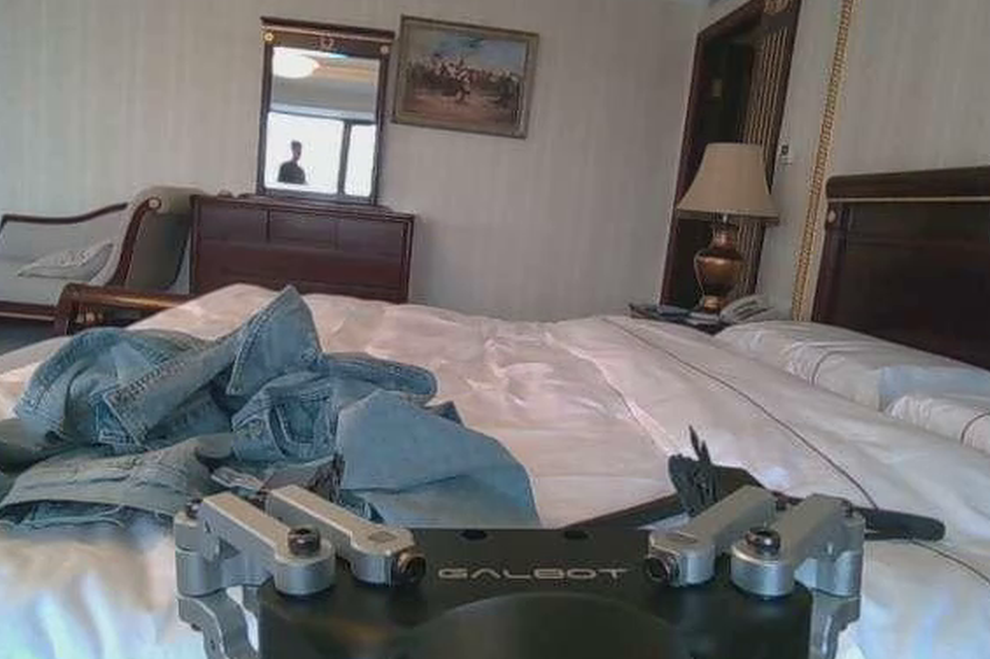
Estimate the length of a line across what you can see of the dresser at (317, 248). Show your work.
True span ≈ 113.4 cm
Edges: (193, 244), (410, 251)
Apparent span = √((410 − 193)² + (251 − 244)²) = 217 px
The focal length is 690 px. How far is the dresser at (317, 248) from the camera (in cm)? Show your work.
Depth = focal length × true span ÷ apparent span = 690 × 113.4 ÷ 217 = 360.6 cm
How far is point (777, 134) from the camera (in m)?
3.027
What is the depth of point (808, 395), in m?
1.219
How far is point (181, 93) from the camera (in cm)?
391.3
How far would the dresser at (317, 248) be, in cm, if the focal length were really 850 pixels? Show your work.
Depth = focal length × true span ÷ apparent span = 850 × 113.4 ÷ 217 = 444.2 cm
